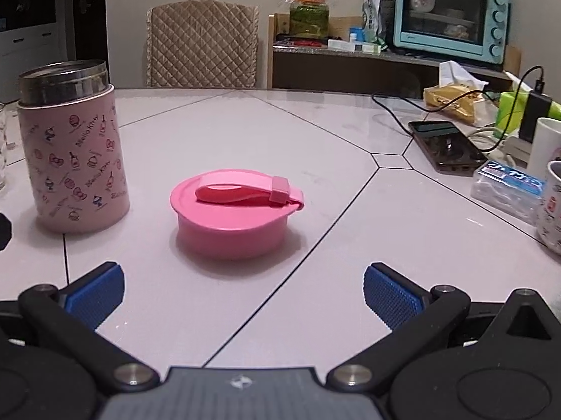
What's the camera's distance to the cap at column 237, row 219 in m? 0.243m
Which of the phone at column 447, row 147 and the bottle at column 74, row 152 is at the front, depth-wise? The bottle
From this photo, how wide is the cap at column 237, row 219 in m? 0.077m
What's the distance between the chair at column 202, row 44 and the cap at column 237, row 219 in m? 1.194m
